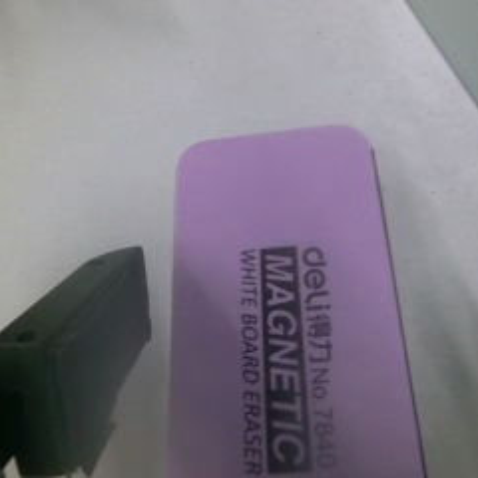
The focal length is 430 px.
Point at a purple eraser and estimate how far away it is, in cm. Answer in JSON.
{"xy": [291, 395], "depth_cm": 8.7}
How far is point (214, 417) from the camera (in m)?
0.087
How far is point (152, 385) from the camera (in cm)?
12.0
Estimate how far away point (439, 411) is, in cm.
10.9
